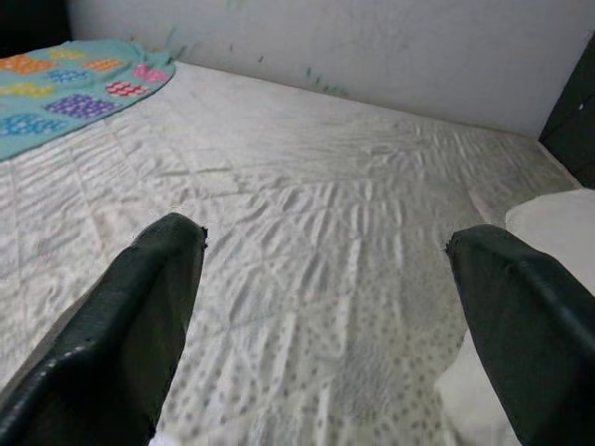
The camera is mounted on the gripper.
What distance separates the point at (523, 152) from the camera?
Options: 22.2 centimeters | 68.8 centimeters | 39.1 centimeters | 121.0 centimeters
121.0 centimeters
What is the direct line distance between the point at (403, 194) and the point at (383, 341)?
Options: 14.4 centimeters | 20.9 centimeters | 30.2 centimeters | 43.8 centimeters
43.8 centimeters
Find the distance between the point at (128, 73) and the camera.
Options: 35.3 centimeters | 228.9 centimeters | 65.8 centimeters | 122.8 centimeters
122.8 centimeters
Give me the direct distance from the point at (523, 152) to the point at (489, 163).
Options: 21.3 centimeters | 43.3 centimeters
21.3 centimeters
